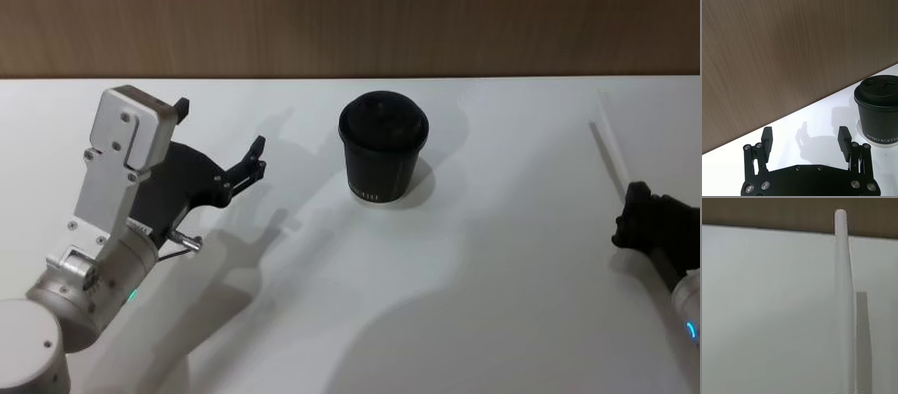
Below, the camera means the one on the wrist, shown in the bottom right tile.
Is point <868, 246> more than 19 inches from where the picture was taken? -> no
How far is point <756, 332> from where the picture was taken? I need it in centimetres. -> approximately 28.6 centimetres
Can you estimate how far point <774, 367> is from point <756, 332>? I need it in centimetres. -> approximately 3.5 centimetres
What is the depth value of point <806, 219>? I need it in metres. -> approximately 0.380 metres
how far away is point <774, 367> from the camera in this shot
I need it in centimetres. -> approximately 26.1 centimetres
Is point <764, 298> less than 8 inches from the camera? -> no
